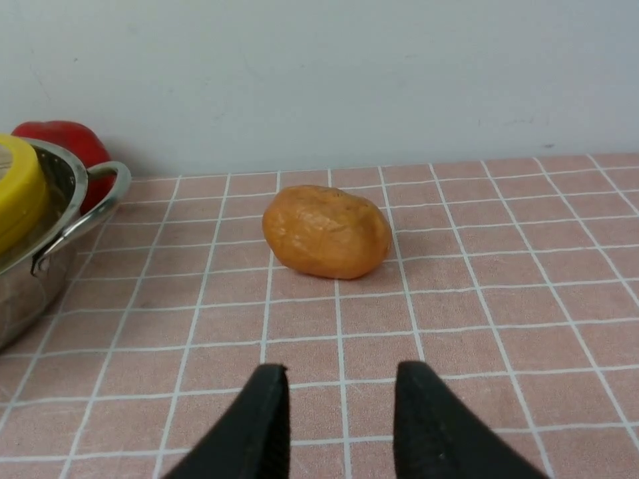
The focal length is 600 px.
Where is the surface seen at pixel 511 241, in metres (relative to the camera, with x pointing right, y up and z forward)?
(0.143, -0.002, 0.450)

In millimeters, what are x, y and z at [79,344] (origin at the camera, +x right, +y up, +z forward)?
(-154, -68, 389)

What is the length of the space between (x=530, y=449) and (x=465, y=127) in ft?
1.13

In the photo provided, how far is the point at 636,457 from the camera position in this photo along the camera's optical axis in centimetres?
28.1

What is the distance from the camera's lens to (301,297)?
1.354 feet

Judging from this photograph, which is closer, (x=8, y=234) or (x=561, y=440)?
(x=561, y=440)

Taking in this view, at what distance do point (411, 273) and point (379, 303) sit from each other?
41mm

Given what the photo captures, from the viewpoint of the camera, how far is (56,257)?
400mm

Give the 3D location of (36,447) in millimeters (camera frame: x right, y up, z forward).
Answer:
(-151, -112, 323)

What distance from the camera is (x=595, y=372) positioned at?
330 mm

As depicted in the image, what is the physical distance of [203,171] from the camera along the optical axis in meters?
0.60

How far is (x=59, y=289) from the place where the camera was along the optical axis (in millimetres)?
426

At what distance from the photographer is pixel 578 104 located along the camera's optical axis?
548 millimetres

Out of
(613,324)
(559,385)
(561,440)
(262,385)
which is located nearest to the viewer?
(262,385)

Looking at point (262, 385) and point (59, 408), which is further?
point (59, 408)

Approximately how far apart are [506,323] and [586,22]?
28.7cm

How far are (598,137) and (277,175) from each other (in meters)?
0.30

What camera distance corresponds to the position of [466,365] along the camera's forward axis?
34.4 centimetres

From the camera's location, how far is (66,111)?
565mm

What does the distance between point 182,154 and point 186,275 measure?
0.18m

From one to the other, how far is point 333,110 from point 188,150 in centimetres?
14.6

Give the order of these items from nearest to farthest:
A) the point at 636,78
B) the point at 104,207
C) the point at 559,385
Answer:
the point at 559,385 < the point at 104,207 < the point at 636,78

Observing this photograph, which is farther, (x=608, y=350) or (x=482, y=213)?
(x=482, y=213)
